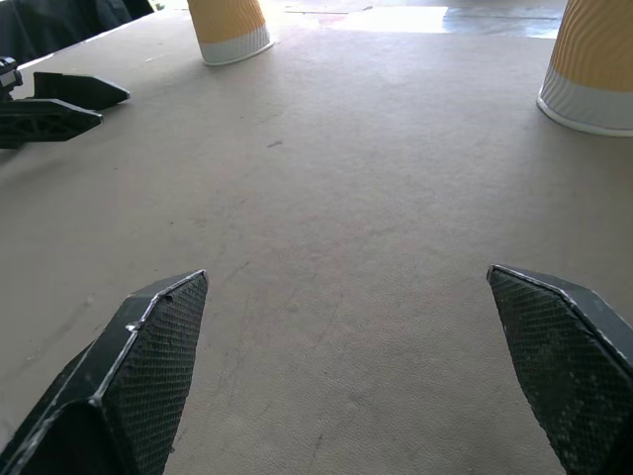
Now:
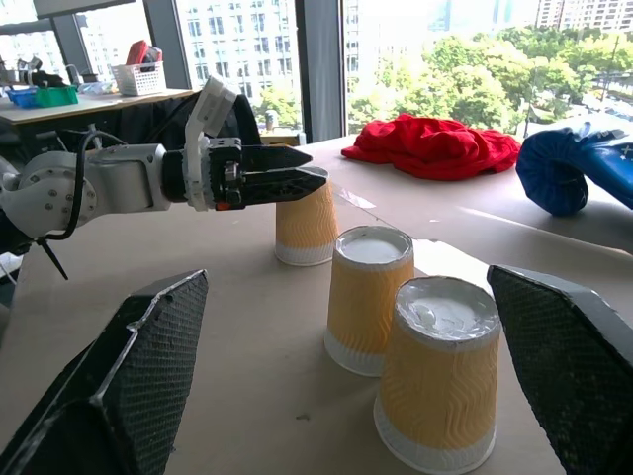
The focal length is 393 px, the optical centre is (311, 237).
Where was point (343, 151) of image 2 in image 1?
out of view
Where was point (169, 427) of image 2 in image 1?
on the gripper
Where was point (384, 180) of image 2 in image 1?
out of view
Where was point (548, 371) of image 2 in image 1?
on the gripper
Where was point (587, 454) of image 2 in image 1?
on the gripper
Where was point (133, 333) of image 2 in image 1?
on the gripper
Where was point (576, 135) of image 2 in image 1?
out of view
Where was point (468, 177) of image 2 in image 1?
out of view
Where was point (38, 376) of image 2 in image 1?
out of view
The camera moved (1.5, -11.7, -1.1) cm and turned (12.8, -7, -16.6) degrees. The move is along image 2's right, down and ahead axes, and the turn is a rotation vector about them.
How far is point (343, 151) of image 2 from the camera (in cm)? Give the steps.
Same point in image 1: out of view, so can't triangulate
Depth by eye: about 72.2 cm
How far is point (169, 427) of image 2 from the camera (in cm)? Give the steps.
Same point in image 1: it moves with the camera, so can't triangulate
Depth by eye: about 7.5 cm
